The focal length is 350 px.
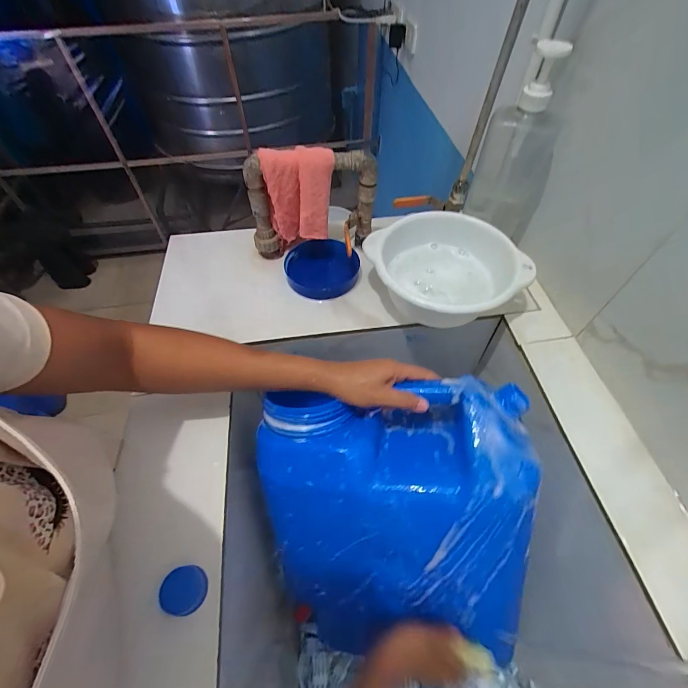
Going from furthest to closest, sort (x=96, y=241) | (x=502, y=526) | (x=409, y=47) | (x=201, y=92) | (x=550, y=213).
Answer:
(x=96, y=241)
(x=201, y=92)
(x=409, y=47)
(x=550, y=213)
(x=502, y=526)

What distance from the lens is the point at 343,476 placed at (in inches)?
14.72

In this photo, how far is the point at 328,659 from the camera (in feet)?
1.895

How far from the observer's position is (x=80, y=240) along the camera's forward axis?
63.09 inches

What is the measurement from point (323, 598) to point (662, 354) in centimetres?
49.8

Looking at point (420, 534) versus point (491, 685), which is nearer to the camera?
point (420, 534)

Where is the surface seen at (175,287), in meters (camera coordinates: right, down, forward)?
(-0.277, -0.092, 0.567)

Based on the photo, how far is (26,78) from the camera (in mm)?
1223

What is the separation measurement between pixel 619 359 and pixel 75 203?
1.999m

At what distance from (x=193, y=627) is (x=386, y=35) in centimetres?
152.9

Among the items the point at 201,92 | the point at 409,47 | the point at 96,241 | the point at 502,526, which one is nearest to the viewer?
the point at 502,526

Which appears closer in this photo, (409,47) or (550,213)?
(550,213)

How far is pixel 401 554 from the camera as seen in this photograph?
0.388 metres

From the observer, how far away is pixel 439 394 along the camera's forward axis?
396 mm

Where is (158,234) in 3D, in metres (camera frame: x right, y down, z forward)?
(-0.914, -0.538, 1.704)

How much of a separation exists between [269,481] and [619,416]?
434mm

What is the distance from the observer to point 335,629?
478 mm

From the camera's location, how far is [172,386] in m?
0.366

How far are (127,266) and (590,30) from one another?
1938mm

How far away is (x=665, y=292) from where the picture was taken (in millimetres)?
367

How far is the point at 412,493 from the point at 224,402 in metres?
0.254

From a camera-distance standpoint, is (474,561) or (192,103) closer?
(474,561)

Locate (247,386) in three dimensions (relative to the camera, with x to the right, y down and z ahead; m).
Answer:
(-0.108, 0.047, 0.384)
